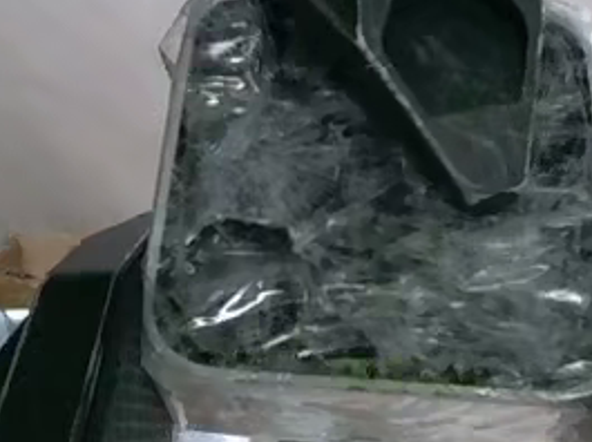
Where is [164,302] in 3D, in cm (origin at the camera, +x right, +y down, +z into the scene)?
(-1.1, 0.7, 7.7)

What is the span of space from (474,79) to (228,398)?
0.121 ft

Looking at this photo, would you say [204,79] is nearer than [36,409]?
No

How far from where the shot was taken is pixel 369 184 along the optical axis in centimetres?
8.2

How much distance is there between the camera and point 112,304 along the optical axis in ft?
0.25

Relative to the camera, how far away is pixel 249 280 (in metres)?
0.08

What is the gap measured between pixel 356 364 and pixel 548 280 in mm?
19

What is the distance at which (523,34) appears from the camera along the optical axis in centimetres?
8.4

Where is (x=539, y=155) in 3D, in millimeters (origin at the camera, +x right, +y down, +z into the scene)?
(23, -6, 83)

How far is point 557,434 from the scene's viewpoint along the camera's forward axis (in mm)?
78

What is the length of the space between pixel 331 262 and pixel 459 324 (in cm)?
1.2

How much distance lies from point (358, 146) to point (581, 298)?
0.079ft

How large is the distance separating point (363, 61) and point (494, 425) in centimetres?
3.4

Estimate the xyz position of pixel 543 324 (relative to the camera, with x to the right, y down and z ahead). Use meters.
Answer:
(0.021, 0.009, 0.076)

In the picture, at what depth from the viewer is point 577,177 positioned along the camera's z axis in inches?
3.23

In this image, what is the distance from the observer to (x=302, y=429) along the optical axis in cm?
8.0

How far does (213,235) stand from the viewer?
0.08 metres

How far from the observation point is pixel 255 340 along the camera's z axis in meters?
0.08
